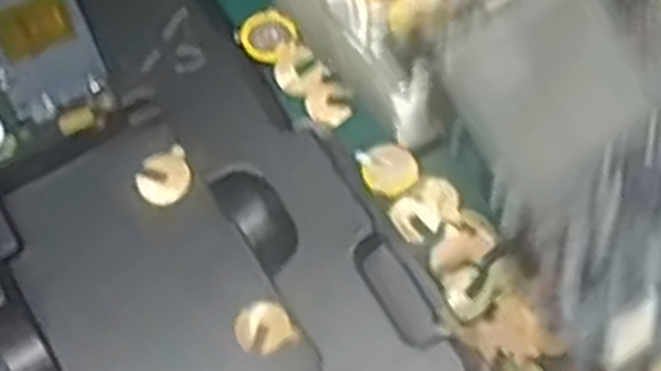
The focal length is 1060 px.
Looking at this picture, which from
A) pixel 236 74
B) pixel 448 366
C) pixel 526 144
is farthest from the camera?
pixel 236 74

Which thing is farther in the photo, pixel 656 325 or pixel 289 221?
pixel 289 221

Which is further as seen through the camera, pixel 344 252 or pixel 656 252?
pixel 344 252

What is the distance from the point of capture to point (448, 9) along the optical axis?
234mm

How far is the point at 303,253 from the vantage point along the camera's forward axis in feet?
1.182

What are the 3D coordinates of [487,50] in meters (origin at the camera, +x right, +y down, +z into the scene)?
(0.035, -0.030, 0.235)

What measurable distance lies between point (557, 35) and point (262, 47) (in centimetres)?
18.2

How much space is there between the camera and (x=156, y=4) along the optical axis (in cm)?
39.8

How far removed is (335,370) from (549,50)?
0.484 ft

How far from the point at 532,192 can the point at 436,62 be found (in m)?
0.037

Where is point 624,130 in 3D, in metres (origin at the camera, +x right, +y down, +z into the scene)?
(0.069, -0.012, 0.243)

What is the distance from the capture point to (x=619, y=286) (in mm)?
244

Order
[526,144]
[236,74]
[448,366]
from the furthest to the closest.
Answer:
[236,74] > [448,366] > [526,144]

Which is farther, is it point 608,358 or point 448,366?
point 448,366

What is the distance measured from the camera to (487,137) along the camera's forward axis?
9.31 inches

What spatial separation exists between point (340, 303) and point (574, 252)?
125 mm

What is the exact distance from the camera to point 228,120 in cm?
38.0

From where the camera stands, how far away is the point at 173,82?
0.386m

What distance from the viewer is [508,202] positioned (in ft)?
0.782

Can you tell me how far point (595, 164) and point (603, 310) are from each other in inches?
1.34

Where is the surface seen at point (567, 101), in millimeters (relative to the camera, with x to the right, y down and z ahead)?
(55, -19, 240)

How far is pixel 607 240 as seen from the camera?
24.3 cm

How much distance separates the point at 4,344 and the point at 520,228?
0.202m
